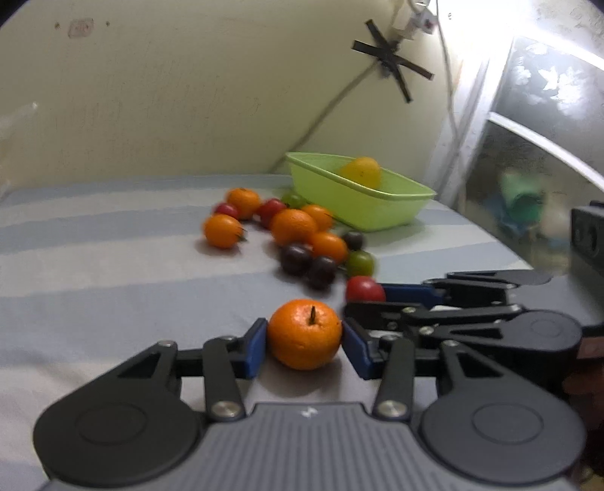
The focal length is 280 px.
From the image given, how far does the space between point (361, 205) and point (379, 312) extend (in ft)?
0.51

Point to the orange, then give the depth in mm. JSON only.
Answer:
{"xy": [304, 334], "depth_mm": 129}

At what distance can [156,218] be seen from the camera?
240 millimetres

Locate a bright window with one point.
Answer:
(528, 113)

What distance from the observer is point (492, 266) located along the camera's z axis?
34.1 cm

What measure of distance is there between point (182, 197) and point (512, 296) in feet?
1.05

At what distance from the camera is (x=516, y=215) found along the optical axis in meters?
0.52

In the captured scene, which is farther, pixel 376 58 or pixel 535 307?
pixel 376 58

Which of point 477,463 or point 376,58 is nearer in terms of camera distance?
point 477,463

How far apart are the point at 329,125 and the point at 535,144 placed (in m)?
0.47

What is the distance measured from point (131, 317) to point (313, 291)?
5.05 inches

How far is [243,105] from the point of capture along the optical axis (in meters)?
0.35

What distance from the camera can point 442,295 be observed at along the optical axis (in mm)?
180

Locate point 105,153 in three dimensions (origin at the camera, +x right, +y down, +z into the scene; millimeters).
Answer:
(-264, -138, 277)

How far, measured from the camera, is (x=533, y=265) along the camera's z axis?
496 mm

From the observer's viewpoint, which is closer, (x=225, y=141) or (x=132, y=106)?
(x=132, y=106)

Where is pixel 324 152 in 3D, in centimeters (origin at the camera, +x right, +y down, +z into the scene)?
(2.9, -18.8, 47.2)

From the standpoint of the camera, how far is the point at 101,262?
0.554 ft

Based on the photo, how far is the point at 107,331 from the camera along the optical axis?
0.13 m
